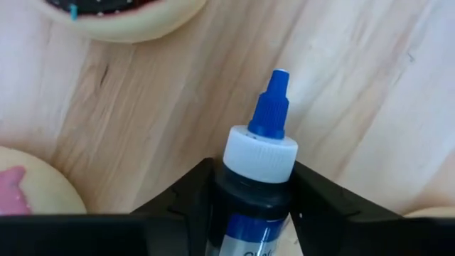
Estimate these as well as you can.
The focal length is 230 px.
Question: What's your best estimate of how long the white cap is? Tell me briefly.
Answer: About 2.6 centimeters.

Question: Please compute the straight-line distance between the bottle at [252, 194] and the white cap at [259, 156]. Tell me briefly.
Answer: About 1.4 centimeters apart.

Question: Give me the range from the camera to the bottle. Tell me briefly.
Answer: Close to 8.2 centimeters.

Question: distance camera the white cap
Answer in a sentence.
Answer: I'd estimate 8.3 centimeters.

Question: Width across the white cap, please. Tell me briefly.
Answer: Looks like 1.6 centimeters.

